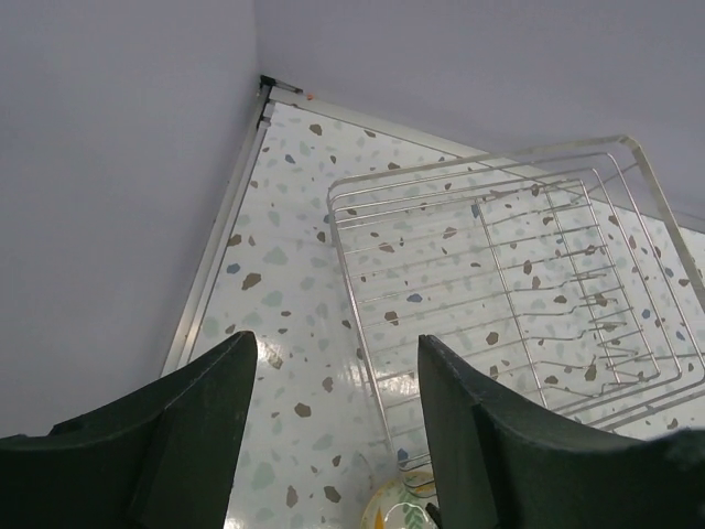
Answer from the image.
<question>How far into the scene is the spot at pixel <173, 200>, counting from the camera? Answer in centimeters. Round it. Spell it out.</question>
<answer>forty centimetres</answer>
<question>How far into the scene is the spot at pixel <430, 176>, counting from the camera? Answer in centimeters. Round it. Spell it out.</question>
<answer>fifty-nine centimetres</answer>
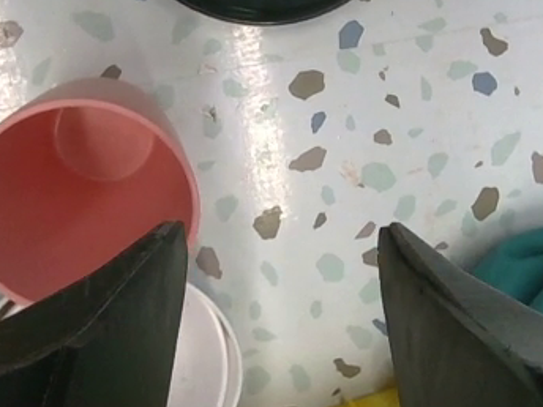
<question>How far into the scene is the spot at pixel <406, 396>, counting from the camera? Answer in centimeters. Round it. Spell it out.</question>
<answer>twelve centimetres</answer>
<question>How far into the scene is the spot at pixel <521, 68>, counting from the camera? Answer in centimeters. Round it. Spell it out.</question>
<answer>thirty-three centimetres</answer>
